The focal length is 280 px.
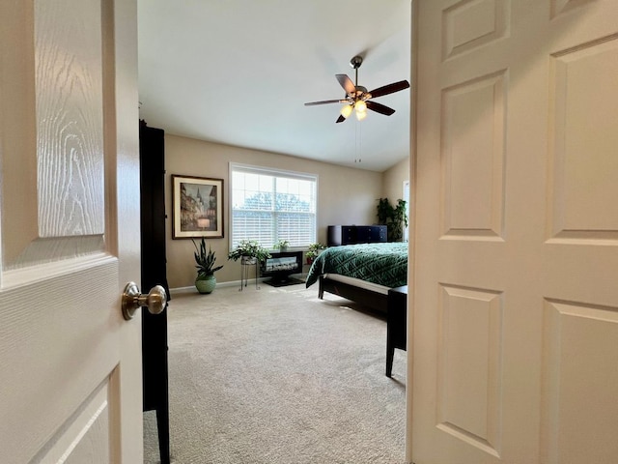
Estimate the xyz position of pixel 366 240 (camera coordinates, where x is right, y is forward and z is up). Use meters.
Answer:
(1.31, 6.36, -0.19)

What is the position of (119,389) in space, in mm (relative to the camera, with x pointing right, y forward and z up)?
(-384, 564, -317)

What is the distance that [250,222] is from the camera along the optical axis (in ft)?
17.4

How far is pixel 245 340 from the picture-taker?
2.68m

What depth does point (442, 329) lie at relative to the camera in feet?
3.93

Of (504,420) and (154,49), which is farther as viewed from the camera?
(154,49)

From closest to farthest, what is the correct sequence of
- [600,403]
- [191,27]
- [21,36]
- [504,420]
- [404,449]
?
[21,36]
[600,403]
[504,420]
[404,449]
[191,27]

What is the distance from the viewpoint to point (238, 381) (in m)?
1.98

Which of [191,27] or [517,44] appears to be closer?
[517,44]

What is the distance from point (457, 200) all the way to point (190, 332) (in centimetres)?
278

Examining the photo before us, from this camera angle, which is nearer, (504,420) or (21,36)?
(21,36)

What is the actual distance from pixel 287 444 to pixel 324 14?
131 inches

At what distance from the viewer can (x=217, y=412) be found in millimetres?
1659

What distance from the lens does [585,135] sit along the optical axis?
876mm

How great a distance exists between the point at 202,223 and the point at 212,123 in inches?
64.1

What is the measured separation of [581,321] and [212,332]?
2.84 m

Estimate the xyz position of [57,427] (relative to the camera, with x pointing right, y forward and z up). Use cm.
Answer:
(-34, 37, -26)

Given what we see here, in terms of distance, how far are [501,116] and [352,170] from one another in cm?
586

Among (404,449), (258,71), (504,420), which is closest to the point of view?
(504,420)

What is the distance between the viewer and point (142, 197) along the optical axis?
1296 mm

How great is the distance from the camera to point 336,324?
3121mm

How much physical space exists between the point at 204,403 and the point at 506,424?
62.6 inches

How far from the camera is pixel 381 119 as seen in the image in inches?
193
